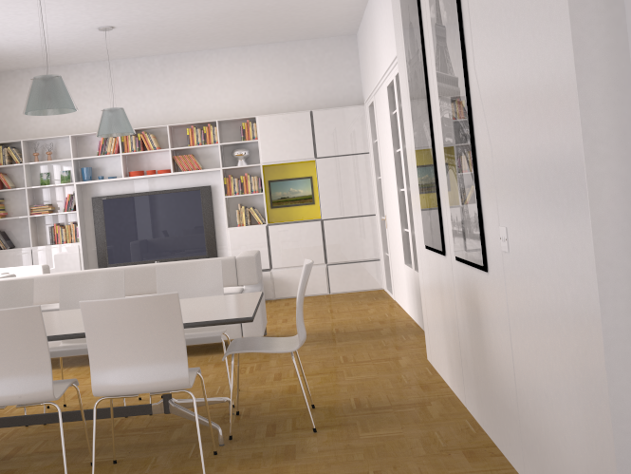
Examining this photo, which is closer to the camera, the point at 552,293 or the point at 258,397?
the point at 552,293

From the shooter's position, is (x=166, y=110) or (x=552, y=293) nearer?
(x=552, y=293)

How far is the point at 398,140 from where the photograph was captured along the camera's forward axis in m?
8.60

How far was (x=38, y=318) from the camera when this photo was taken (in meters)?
3.96

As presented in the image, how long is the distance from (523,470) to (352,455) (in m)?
0.91

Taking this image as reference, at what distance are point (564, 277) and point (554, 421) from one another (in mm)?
625

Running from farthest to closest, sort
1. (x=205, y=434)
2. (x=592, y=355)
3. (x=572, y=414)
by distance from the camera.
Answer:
(x=205, y=434) > (x=572, y=414) > (x=592, y=355)

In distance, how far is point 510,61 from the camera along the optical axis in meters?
3.19

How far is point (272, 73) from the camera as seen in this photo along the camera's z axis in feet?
38.0

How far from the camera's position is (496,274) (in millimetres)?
3840

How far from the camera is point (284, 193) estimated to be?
11.6m

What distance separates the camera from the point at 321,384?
19.6 feet

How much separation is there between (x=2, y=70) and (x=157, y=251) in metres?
3.34

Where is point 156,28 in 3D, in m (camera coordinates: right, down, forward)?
(-1.90, -2.48, 9.86)

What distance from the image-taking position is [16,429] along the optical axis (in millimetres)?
5427

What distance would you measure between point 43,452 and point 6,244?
7.06 meters

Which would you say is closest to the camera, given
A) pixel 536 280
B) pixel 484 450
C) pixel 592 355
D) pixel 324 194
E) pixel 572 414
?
pixel 592 355

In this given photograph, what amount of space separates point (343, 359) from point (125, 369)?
3021 millimetres

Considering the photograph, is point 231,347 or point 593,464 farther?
point 231,347

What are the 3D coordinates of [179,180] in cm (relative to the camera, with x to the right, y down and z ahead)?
(-188, -79, 1153)

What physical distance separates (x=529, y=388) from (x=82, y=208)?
9.01m

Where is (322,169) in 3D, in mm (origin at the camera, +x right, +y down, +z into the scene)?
(87, -904, 11260)

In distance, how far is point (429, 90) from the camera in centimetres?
510
